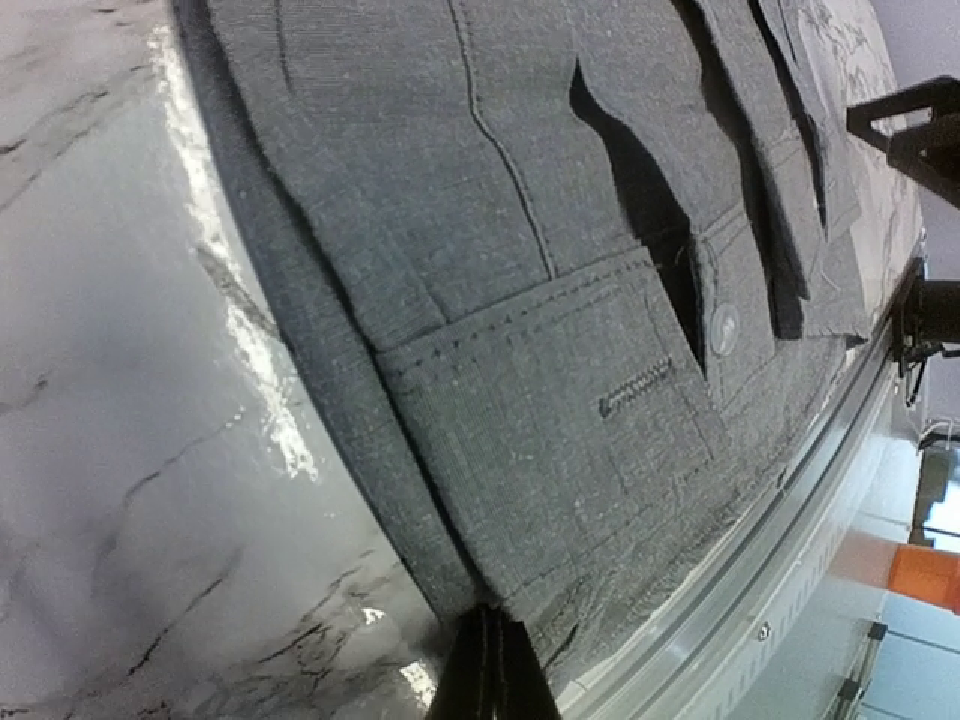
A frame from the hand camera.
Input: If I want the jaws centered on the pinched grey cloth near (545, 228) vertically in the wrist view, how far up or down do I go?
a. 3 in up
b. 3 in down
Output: a
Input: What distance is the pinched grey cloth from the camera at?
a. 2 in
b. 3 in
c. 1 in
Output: b
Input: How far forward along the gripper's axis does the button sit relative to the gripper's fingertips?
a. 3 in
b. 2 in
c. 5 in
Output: b
